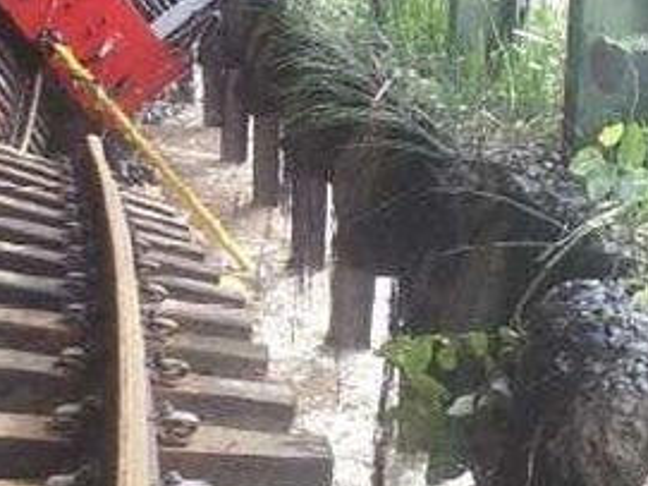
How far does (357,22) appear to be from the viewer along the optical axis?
8130 mm

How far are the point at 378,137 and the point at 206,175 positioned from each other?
763 cm

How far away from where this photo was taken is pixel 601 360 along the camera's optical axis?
314 centimetres

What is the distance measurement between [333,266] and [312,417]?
107 centimetres

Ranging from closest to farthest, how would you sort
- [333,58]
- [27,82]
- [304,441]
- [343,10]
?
[304,441] < [333,58] < [343,10] < [27,82]

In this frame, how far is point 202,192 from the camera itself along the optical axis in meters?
13.0

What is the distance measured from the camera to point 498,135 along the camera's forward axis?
5.52 meters

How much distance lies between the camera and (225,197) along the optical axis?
12.9 metres

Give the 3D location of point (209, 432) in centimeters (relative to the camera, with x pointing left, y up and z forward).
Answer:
(23, -38, 353)

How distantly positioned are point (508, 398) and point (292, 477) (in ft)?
1.59

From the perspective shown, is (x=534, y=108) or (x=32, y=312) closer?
(x=32, y=312)

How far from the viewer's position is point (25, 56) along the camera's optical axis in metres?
11.3

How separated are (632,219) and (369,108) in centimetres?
225

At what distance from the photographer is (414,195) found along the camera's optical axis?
571 centimetres

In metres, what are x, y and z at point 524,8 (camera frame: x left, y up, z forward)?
(-0.77, 0.90, 6.81)

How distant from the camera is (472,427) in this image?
3.84 metres

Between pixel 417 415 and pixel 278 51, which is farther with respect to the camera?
pixel 278 51

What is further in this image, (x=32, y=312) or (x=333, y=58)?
(x=333, y=58)

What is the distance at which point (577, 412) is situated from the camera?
10.1 ft

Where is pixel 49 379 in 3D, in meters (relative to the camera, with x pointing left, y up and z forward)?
(0.59, -0.30, 3.78)

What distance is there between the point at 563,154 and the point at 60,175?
2.30 meters

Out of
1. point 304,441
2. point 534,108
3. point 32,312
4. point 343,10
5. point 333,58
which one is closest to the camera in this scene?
point 304,441

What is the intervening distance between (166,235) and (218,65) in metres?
6.47
